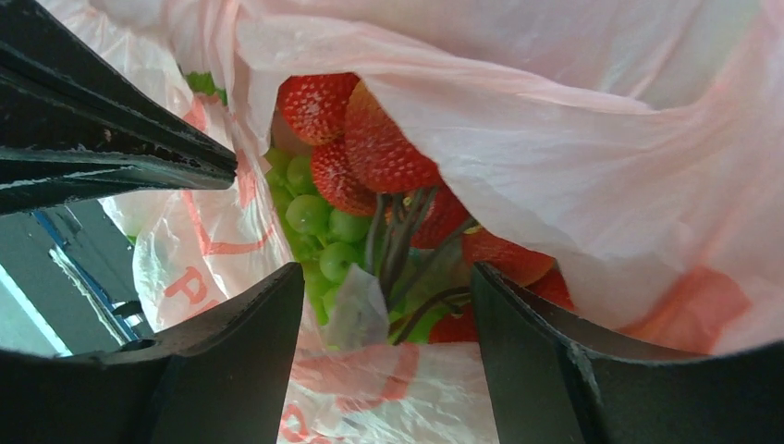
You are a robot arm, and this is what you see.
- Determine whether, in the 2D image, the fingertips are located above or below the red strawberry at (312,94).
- below
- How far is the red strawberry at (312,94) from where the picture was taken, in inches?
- about 5.1 inches
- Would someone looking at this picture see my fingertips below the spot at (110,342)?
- no
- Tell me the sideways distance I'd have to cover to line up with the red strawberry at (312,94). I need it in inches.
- left: 1.0 inches
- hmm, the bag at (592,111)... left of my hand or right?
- right
